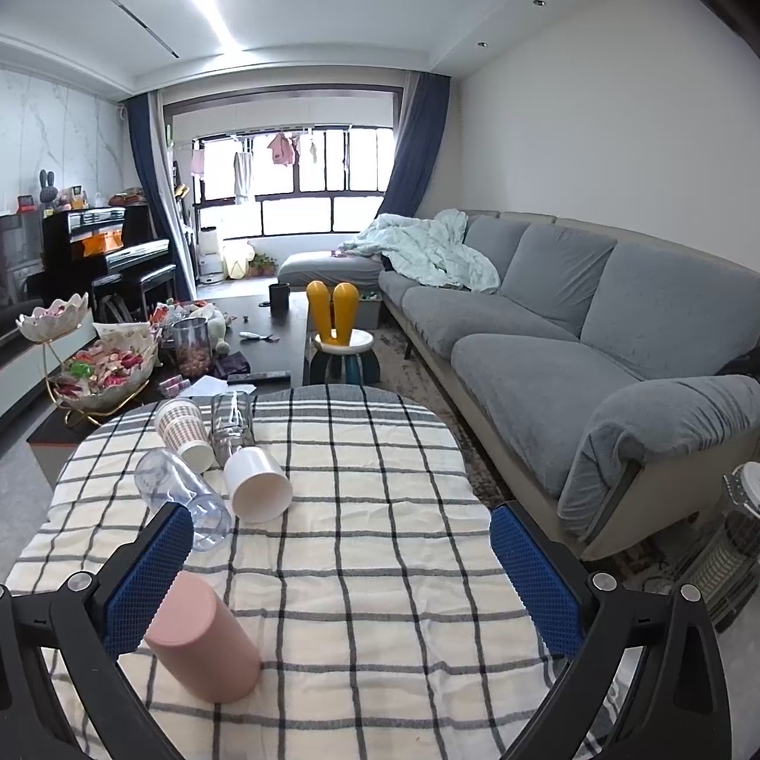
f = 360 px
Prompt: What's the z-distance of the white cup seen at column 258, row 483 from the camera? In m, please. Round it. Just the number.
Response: 0.35

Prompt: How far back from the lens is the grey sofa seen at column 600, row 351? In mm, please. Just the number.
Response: 1082

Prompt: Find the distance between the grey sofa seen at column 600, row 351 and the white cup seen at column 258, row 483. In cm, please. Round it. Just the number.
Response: 131

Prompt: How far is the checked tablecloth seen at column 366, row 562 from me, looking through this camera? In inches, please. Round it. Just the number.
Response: 13

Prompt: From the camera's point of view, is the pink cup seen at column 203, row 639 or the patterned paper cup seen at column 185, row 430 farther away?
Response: patterned paper cup

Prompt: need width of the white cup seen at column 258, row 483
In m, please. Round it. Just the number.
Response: 0.06

